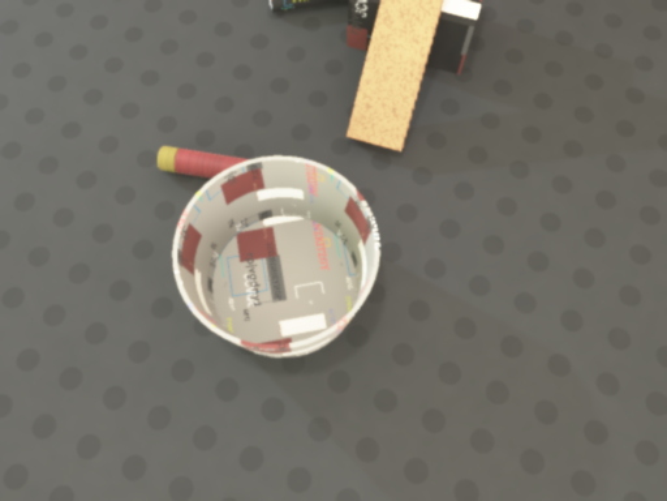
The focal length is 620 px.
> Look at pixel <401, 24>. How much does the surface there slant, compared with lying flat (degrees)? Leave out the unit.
34
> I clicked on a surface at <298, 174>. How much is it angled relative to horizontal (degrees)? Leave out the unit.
83
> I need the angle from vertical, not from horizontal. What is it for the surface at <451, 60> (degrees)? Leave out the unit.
0
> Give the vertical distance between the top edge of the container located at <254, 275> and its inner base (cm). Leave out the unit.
6.8
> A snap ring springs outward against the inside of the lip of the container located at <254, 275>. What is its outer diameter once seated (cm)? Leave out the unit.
12.0
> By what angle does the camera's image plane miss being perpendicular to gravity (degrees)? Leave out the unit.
21
